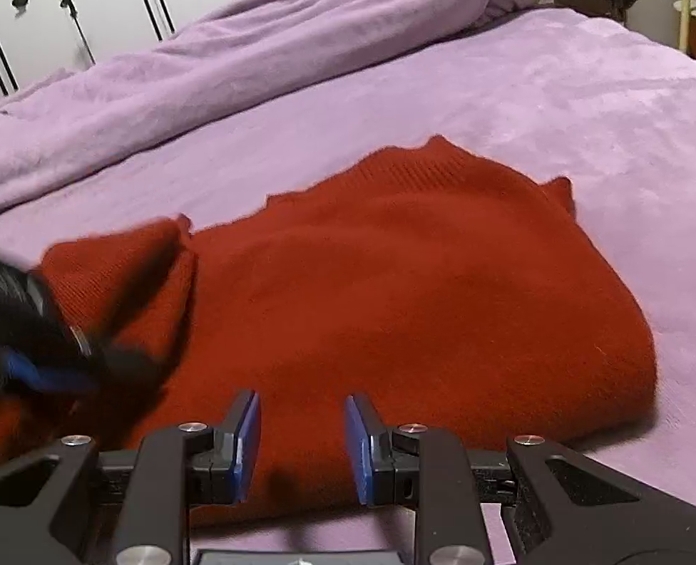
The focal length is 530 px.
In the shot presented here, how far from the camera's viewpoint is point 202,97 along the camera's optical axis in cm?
66.2

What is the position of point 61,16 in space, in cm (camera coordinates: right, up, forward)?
(-117.5, 112.4, 178.6)

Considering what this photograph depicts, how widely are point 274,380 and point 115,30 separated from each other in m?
2.18

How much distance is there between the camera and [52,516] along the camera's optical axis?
0.06 m

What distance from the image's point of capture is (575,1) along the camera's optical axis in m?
2.90

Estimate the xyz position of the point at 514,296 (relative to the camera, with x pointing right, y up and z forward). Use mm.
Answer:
(64, -5, 196)

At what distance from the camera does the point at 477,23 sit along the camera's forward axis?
29.20 inches

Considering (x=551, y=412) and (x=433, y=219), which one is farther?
(x=433, y=219)

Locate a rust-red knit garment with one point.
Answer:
(401, 296)

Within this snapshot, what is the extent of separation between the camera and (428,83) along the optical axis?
0.55m

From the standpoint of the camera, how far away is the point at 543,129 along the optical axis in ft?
1.23

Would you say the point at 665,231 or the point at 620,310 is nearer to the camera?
the point at 620,310

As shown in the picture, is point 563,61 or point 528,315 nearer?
point 528,315

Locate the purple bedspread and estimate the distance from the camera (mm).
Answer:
(687, 167), 284 mm

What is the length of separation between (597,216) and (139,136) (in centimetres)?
60.1

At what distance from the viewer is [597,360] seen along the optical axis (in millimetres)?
164

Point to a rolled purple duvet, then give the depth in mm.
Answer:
(223, 68), 670 mm

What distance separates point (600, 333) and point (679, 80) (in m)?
0.36

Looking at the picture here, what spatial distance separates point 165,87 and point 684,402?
27.93 inches

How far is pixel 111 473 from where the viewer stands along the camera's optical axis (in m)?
0.08
